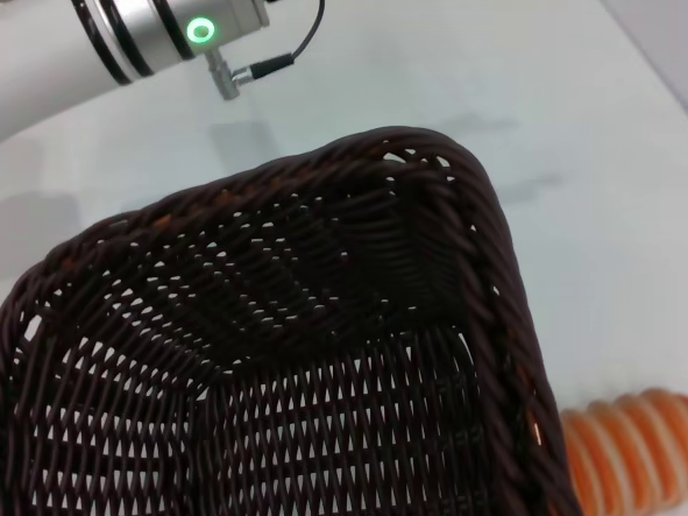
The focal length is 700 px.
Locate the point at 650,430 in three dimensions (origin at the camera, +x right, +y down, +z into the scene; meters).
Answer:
(0.160, 0.090, 0.371)

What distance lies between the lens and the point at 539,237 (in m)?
0.517

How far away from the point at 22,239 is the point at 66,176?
66 mm

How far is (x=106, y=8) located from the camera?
0.310 meters

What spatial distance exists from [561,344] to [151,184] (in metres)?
0.338

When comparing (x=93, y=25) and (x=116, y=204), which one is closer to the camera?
(x=93, y=25)

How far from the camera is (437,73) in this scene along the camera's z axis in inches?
25.36

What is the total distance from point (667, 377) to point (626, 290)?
2.71 inches

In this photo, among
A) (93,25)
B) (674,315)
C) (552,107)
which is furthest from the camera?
(552,107)

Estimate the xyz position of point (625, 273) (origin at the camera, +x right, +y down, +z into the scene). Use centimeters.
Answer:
(19.9, 1.1, 49.9)

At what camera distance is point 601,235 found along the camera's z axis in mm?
520

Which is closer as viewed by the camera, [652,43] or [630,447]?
[630,447]

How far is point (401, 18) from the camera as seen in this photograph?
700mm

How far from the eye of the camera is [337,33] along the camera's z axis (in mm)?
684

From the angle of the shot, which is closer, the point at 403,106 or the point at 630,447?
the point at 630,447

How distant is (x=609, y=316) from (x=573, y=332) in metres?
0.030

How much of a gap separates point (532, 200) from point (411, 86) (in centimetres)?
16.7

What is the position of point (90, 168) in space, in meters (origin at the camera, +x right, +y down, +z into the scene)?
(-0.209, -0.074, 0.586)

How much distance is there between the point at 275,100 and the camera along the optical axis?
2.068 feet

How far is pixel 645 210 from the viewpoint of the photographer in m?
0.537

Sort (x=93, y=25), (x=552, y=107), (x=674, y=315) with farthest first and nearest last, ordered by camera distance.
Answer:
(x=552, y=107) > (x=674, y=315) > (x=93, y=25)

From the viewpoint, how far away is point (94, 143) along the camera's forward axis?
1.979 ft

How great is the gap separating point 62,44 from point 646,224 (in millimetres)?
416
